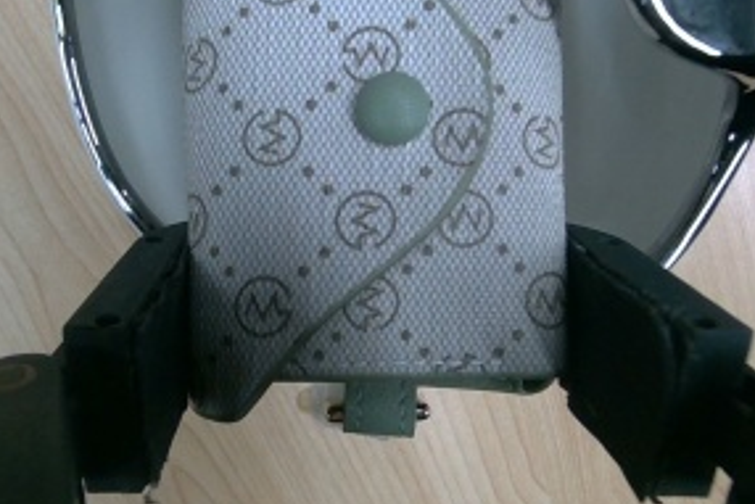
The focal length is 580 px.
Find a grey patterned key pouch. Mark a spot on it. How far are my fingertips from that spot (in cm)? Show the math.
Where the fingertips would meet: at (369, 257), depth ≈ 11.2 cm
Grey patterned key pouch: at (376, 209), depth ≈ 7.7 cm
Forward = object depth − fingertip depth = 7.7 − 11.2 = -3.5 cm
Right of the fingertips ≈ -0.2 cm
Down from the fingertips ≈ -0.8 cm
Total distance = √(forward² + right² + down²) = √((-3.5)² + (-0.2)² + (-0.8)²) = 3.6 cm
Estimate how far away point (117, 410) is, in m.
0.07
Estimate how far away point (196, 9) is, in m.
0.08
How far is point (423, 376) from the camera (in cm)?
7.6
